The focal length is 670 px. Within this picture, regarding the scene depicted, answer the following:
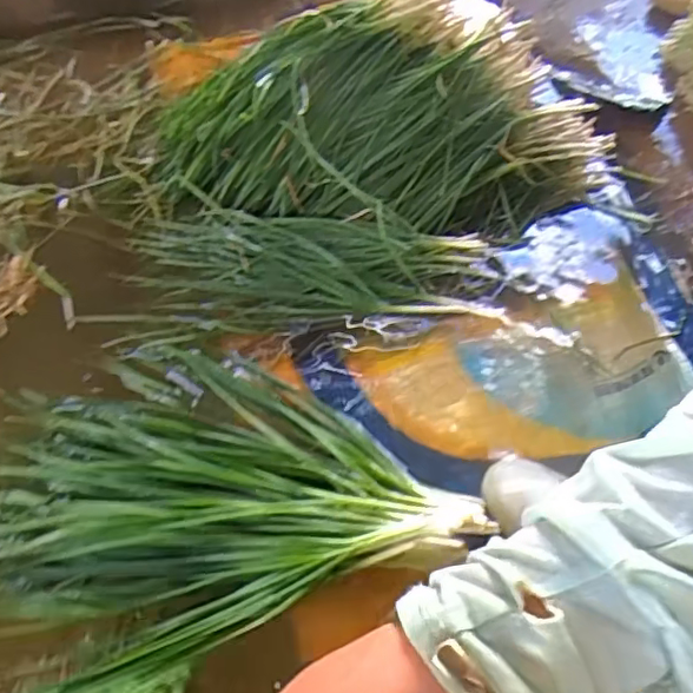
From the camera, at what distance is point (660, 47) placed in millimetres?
912

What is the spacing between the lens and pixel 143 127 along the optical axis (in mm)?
923

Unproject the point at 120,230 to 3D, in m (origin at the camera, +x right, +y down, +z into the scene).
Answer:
(-0.269, -0.138, 0.799)

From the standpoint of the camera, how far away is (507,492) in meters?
0.566

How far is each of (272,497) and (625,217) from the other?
1.684 ft

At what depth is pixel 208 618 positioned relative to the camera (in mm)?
482

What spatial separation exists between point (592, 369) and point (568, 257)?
0.147 meters

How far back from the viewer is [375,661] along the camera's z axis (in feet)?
0.754

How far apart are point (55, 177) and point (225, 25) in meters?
0.521

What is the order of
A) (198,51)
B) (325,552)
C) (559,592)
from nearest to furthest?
(559,592), (325,552), (198,51)

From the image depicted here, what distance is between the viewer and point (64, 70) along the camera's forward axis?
3.243ft

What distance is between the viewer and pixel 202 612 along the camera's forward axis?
1.606 feet

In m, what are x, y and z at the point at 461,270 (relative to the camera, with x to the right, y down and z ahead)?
(0.124, -0.082, 0.724)

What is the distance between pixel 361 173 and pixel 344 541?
0.411 metres

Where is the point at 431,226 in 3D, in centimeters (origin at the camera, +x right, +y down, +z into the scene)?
(9.5, -13.3, 74.8)

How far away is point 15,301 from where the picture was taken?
73.4 centimetres

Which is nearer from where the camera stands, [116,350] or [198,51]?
[116,350]

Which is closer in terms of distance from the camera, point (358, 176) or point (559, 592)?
point (559, 592)

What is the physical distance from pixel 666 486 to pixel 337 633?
34.5cm

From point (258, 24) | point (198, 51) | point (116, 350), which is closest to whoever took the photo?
point (116, 350)

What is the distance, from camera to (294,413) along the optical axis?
24.44 inches

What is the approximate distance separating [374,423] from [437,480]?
0.266 ft

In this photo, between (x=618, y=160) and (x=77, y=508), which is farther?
(x=618, y=160)
